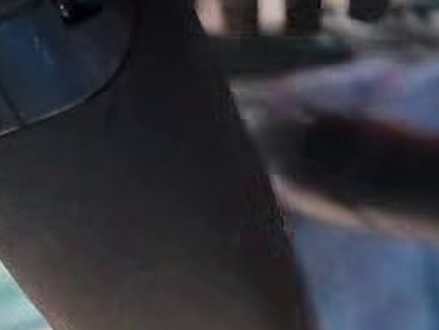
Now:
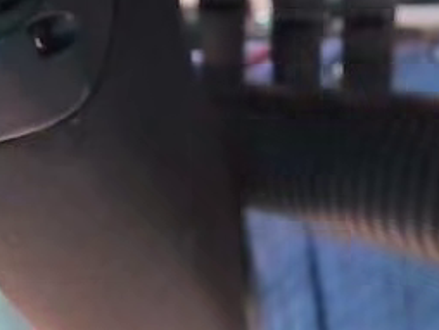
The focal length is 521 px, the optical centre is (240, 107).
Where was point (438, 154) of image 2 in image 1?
moved
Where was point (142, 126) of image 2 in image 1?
on the gripper
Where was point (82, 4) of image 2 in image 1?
on the gripper
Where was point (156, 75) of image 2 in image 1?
on the gripper
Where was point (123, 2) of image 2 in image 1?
on the gripper
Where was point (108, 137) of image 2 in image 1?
on the gripper
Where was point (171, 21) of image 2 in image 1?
on the gripper
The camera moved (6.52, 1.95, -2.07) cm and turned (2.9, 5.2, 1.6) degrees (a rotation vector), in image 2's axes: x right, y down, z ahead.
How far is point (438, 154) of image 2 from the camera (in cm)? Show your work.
In image 1: it moved, so can't triangulate
Estimated depth ≈ 8.8 cm
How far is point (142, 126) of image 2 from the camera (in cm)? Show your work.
In image 1: it moves with the camera, so can't triangulate
Estimated depth ≈ 7.0 cm
